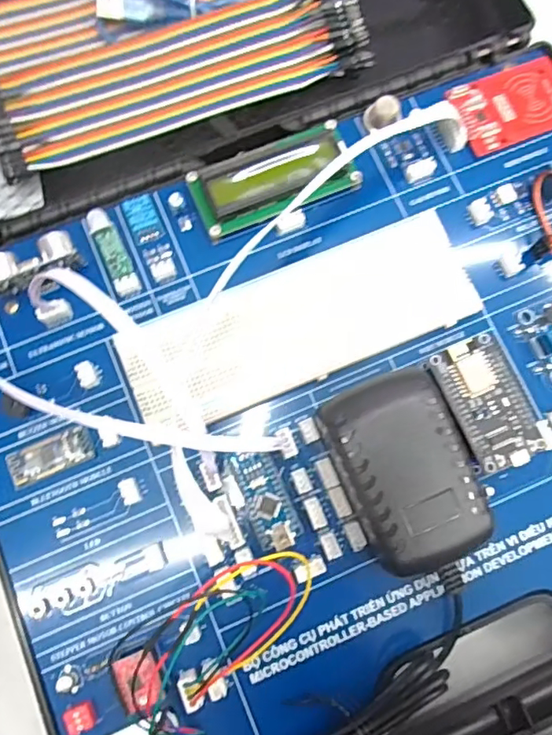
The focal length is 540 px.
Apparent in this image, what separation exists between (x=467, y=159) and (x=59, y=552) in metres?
0.274

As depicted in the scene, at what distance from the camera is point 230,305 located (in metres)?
0.250

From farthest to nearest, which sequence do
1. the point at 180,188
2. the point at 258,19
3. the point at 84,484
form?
the point at 258,19
the point at 180,188
the point at 84,484

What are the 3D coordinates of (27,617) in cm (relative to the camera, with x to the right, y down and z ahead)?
(-10.7, 10.8, 23.1)

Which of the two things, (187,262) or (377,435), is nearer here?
(377,435)

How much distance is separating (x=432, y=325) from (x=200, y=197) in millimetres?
129

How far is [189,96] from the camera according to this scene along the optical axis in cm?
30.9

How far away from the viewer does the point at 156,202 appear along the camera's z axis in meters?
0.265

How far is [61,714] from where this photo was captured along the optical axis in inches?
8.78

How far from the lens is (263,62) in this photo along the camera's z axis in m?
0.306

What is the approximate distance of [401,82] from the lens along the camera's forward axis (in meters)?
0.279

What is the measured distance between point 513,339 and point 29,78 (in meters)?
0.292

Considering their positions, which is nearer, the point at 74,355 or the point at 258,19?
the point at 74,355

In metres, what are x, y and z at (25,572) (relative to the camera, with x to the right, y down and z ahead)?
(-0.110, 0.090, 0.235)

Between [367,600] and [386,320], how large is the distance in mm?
129

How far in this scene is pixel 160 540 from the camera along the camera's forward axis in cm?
24.2

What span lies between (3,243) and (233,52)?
0.547 ft

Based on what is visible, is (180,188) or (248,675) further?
(180,188)

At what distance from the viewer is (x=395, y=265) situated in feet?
0.854

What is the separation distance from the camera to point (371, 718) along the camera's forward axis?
0.214 metres

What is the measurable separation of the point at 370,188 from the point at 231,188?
7.2 cm

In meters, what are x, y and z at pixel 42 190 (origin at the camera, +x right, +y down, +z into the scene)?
(-0.132, -0.100, 0.303)

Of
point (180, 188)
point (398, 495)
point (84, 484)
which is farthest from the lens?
point (180, 188)
